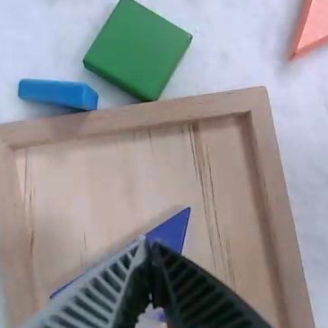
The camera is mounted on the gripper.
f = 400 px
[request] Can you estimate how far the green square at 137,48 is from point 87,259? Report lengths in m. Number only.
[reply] 0.093
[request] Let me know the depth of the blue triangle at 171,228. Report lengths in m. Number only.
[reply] 0.171
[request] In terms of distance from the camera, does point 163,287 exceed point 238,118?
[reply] Nope
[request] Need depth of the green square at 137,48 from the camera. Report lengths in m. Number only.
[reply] 0.177
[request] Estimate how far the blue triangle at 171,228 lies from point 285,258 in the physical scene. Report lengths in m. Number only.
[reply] 0.052
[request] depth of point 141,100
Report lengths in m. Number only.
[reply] 0.182
